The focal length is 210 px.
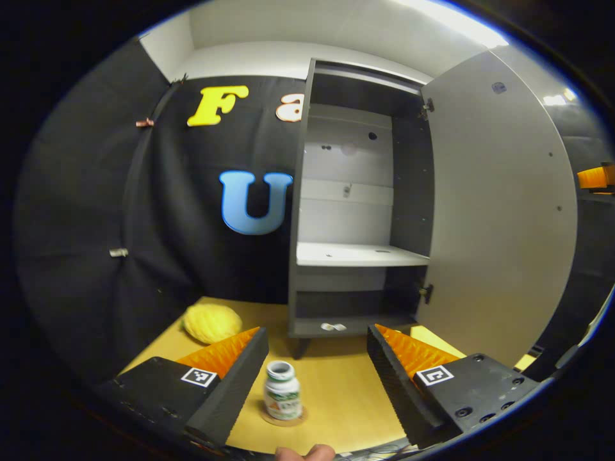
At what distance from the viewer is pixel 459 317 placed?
31.8cm

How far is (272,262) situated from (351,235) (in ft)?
1.136

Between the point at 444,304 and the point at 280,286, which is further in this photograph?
the point at 280,286

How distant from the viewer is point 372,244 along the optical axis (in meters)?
0.703

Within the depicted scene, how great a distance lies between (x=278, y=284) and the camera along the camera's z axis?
0.833 metres

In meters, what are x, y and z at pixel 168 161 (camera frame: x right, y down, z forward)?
(-0.647, -0.367, 0.742)

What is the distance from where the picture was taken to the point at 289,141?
31.17 inches

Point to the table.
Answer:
[343, 390]

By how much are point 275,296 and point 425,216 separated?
680mm

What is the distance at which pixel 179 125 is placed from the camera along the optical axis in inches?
29.26

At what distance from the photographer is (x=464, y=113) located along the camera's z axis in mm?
290

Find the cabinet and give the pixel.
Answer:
(355,210)

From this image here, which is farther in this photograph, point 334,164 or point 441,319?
point 334,164

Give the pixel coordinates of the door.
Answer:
[496,210]

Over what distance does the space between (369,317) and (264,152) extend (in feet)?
2.590

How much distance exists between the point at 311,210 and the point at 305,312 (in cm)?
36.8

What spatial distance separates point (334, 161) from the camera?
66.4cm

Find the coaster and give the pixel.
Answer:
(299, 420)

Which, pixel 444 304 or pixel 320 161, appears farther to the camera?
pixel 320 161

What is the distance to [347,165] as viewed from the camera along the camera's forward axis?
0.668 meters

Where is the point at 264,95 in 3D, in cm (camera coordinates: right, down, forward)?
(-21.3, -73.6, 77.1)
